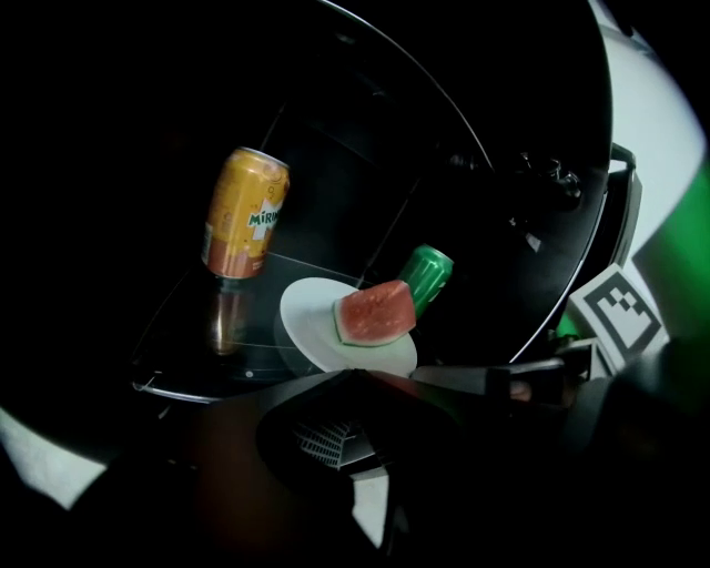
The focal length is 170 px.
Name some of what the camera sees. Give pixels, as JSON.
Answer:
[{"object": "orange soda can", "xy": [245, 213]}, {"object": "glass shelf", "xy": [200, 355]}, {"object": "red watermelon wedge", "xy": [377, 313]}, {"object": "white plate", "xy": [305, 322]}]

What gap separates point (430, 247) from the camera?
22.1cm
